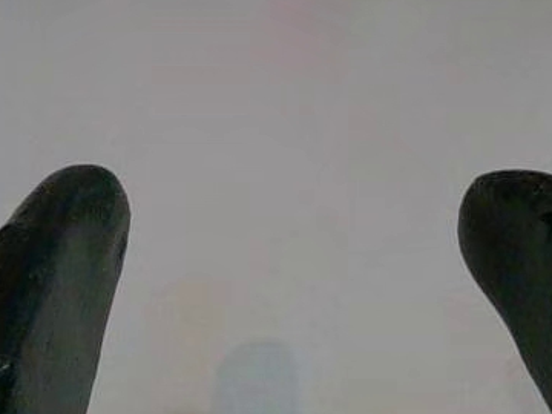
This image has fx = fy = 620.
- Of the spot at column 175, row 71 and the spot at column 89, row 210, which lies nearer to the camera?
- the spot at column 89, row 210
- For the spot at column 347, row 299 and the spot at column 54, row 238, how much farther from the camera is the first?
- 10.6 cm
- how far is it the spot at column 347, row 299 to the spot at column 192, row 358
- 4.9 cm
